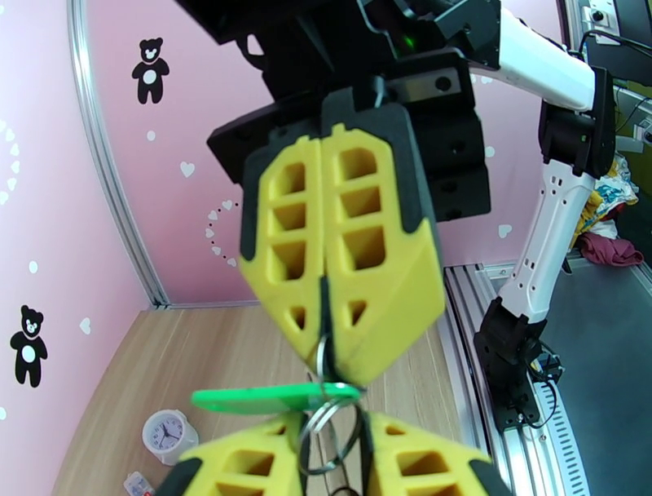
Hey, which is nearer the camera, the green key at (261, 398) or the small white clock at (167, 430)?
The green key

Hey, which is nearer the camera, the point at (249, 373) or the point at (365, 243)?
The point at (365, 243)

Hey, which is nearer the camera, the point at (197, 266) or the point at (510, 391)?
The point at (510, 391)

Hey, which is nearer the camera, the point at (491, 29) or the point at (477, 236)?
The point at (491, 29)

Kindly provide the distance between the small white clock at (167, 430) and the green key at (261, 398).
49.3 centimeters

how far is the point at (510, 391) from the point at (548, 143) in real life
34.6 centimeters

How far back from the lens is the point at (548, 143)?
32.0 centimeters

